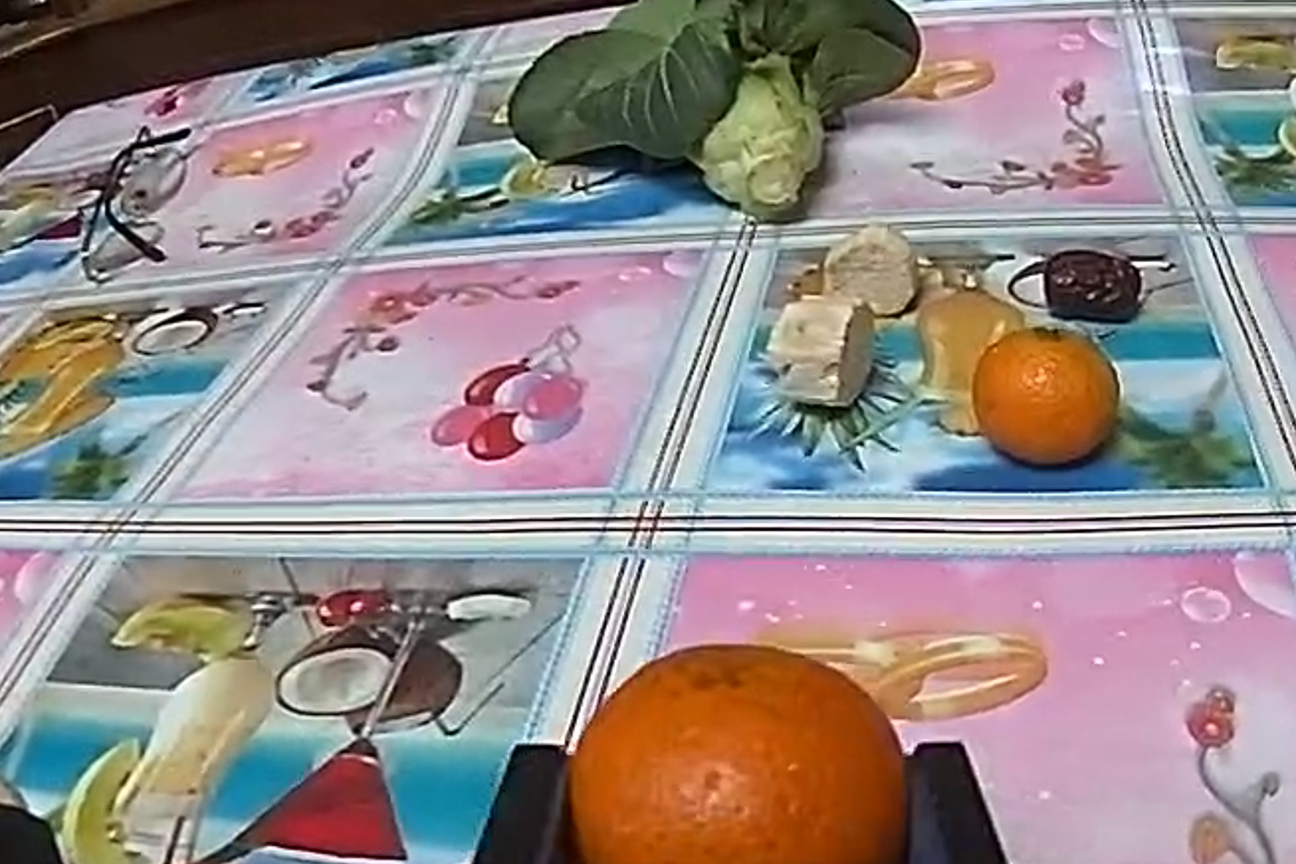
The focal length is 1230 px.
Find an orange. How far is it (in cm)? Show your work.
Pixel: (738, 811)
Endpoints: (571, 812), (906, 812)
Size in pixels = 906 - 571 = 335 px
Actual size ≈ 2.9 cm
Depth = focal length · actual size / size in pixels = 1230 · 2.9 / 335 = 10.6 cm
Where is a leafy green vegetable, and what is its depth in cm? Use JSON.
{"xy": [724, 84], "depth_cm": 36.0}
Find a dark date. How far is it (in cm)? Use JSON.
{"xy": [1088, 286], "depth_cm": 29.4}
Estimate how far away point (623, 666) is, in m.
0.220
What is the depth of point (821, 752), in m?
0.102
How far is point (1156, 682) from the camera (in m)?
0.199
